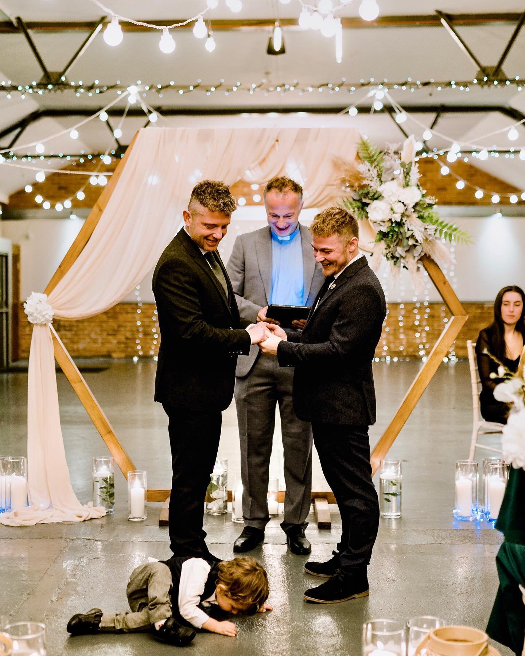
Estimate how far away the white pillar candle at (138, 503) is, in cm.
416.0
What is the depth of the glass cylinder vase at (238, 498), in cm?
418.8
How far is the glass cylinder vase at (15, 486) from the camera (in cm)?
430.1
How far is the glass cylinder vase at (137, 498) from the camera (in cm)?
418.0
